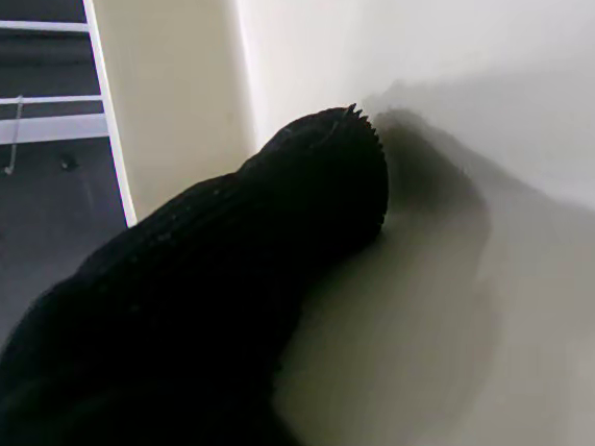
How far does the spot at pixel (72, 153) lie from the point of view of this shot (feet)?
9.8
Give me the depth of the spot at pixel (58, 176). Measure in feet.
9.5
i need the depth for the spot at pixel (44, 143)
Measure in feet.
9.6
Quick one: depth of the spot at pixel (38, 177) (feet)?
9.3
